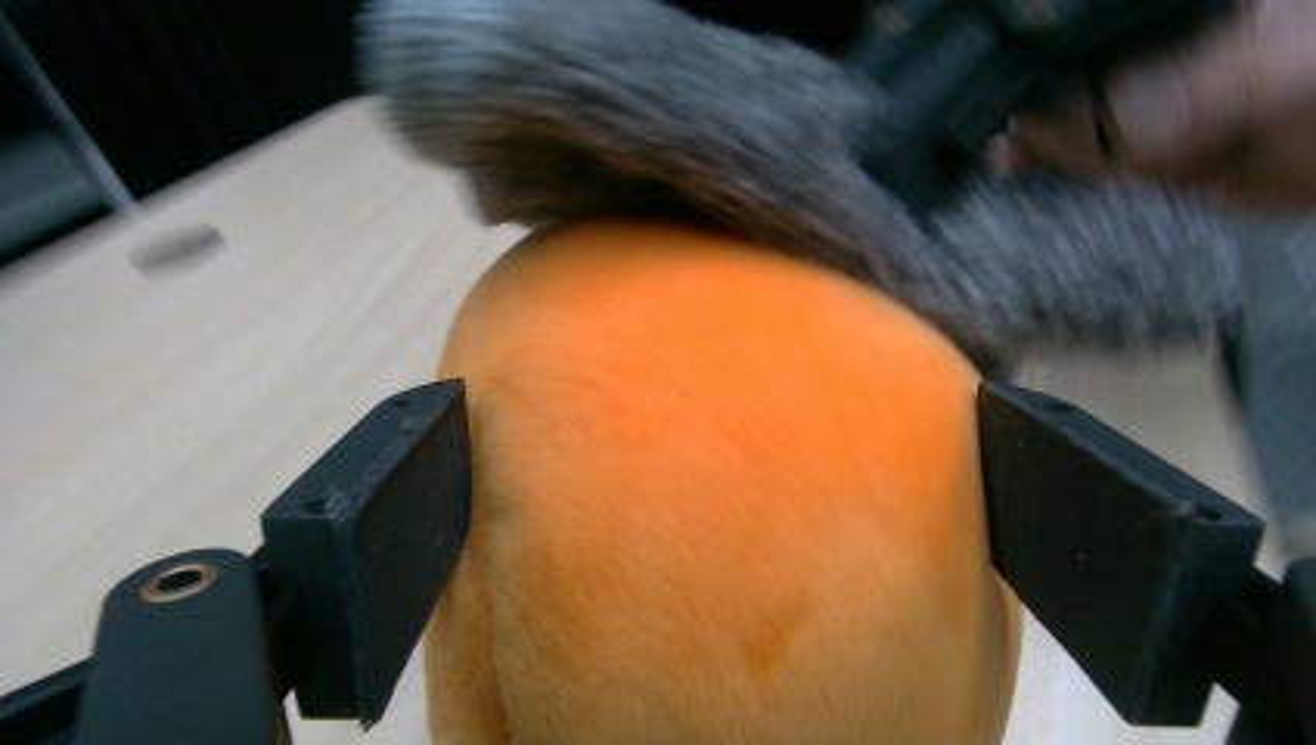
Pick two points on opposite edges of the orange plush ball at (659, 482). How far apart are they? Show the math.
Physical span ≈ 6.7 cm
Edge pixels: (476, 482), (979, 482)
Span in pixels = 979 - 476 = 503 px
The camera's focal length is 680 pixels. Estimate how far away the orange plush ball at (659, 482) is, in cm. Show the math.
Depth = focal length × physical span / span in pixels = 680 × 6.7 / 503 = 9.1 cm
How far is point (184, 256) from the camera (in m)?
0.391
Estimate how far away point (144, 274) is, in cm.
38.1
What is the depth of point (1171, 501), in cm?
6.2
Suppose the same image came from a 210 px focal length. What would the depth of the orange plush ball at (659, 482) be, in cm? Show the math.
Depth = focal length × physical span / span in pixels = 210 × 6.7 / 503 = 2.8 cm
